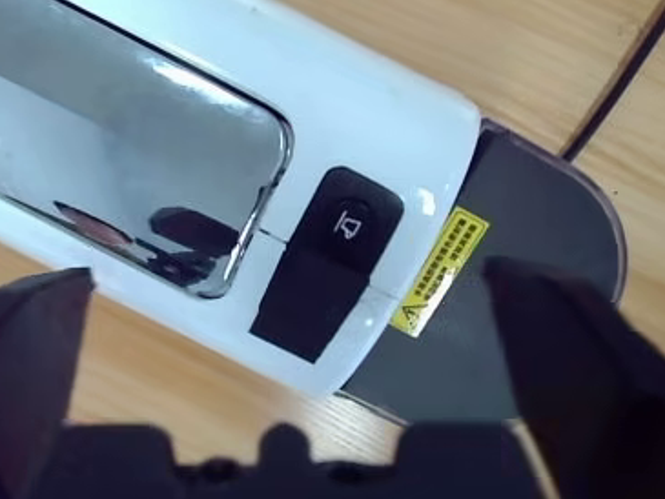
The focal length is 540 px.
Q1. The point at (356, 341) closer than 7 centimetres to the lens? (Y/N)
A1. N

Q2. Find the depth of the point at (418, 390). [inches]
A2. about 7.5 inches

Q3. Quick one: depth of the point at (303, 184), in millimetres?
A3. about 130 millimetres

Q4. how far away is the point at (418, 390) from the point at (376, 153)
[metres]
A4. about 0.095 metres

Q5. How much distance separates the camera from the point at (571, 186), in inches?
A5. about 7.0 inches

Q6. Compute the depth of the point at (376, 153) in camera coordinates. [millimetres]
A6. about 132 millimetres

